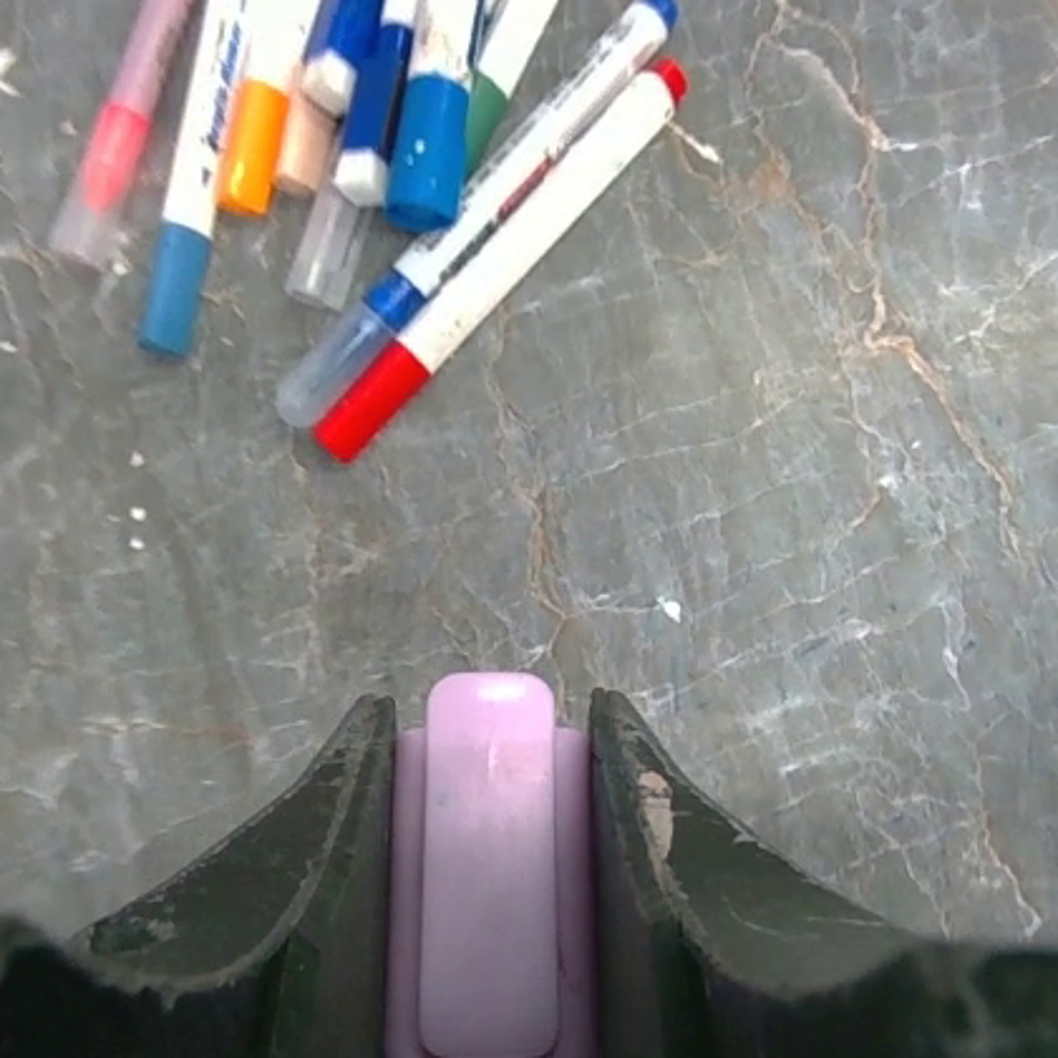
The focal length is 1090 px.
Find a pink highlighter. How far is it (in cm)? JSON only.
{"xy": [489, 1006], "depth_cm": 10.9}
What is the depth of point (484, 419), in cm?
26.3
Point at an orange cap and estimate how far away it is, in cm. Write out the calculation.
Position in the image: (260, 102)
Opposite edges: (238, 213), (264, 84)
Size in the image = √((264 − 238)² + (213 − 84)²) = 132 px
Actual size ≈ 3.1 cm
Distance from the camera = focal length × actual size / size in the image = 1090 × 3.1 / 132 = 25.6 cm
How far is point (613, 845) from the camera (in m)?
0.097
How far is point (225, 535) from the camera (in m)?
0.266
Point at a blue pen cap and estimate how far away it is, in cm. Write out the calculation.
Position in the image: (379, 316)
Opposite edges: (283, 419), (406, 283)
Size in the image = √((406 − 283)² + (419 − 283)²) = 183 px
Actual size ≈ 4.5 cm
Distance from the camera = focal length × actual size / size in the image = 1090 × 4.5 / 183 = 26.8 cm
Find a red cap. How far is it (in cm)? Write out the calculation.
Position in the image: (394, 379)
Opposite edges: (326, 450), (414, 356)
Size in the image = √((414 − 326)² + (450 − 356)²) = 129 px
Actual size ≈ 3.0 cm
Distance from the camera = focal length × actual size / size in the image = 1090 × 3.0 / 129 = 25.3 cm
